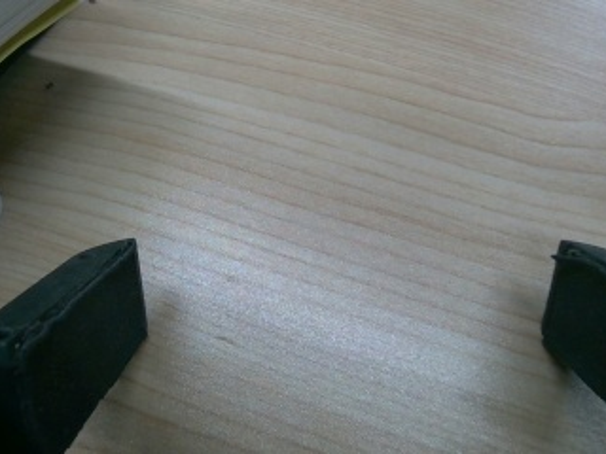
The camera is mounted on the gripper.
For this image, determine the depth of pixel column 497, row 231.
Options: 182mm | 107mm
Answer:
107mm
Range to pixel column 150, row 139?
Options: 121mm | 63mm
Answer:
121mm
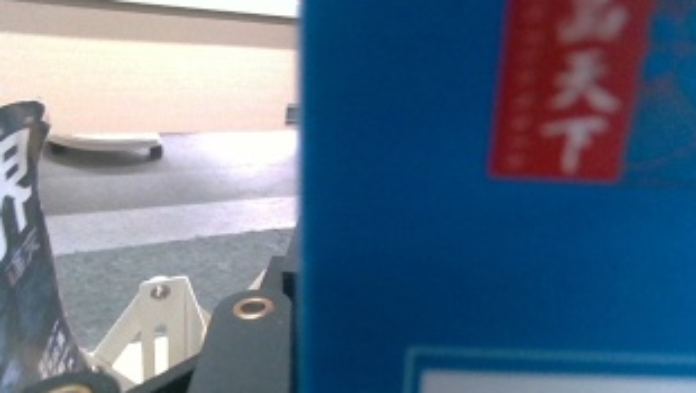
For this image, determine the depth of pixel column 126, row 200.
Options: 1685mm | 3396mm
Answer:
1685mm
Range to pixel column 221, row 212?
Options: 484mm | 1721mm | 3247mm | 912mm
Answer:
1721mm
